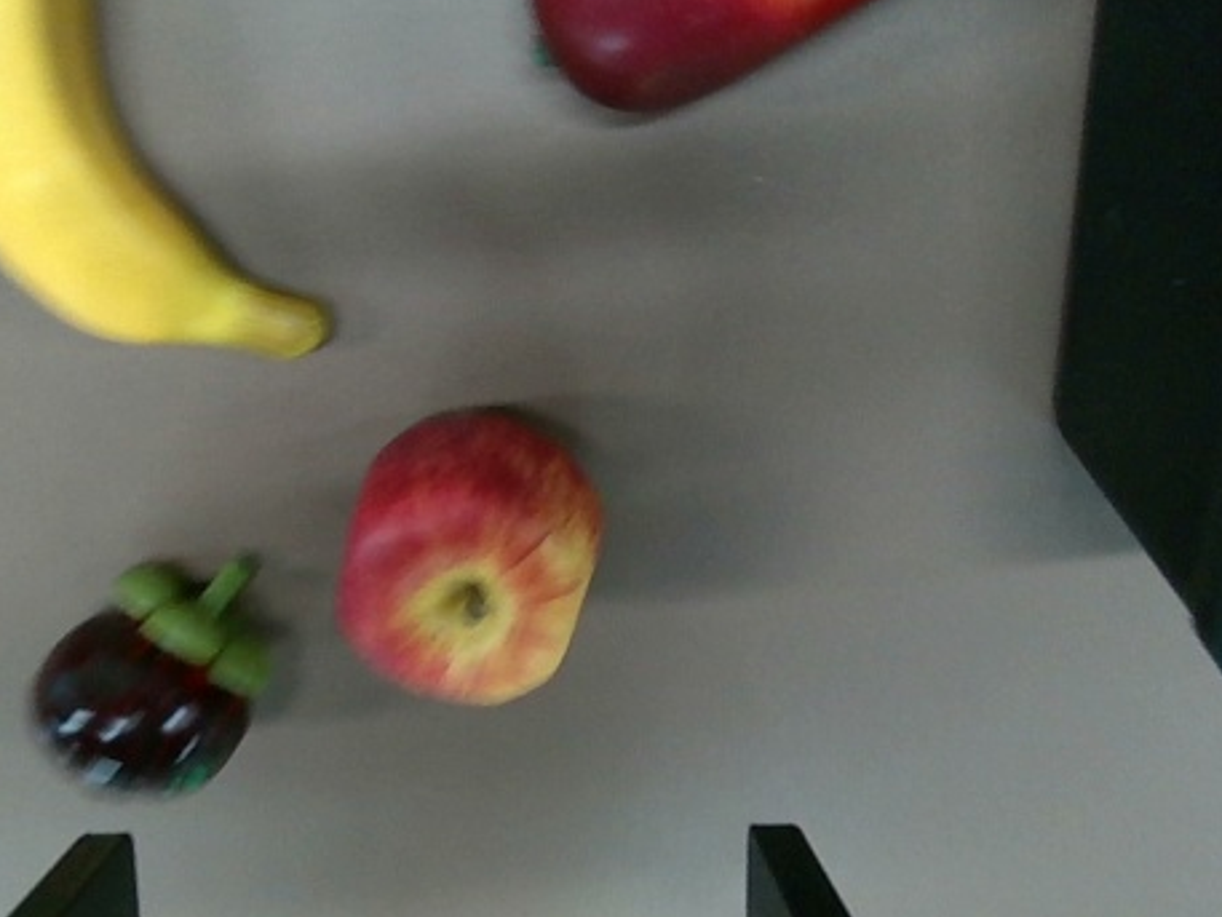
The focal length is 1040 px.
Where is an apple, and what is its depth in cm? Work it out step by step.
Position in the image: (471, 544)
Edge pixels: (354, 521), (585, 588)
Span in the image = sqrt((585 - 354)**2 + (588 - 521)**2) = 241 px
Physical span ~ 5.9 cm
Distance = focal length * physical span / span in the image = 1040 * 5.9 / 241 = 25.5 cm
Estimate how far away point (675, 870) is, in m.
0.380
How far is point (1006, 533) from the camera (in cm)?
31.2
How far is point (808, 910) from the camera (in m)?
0.123
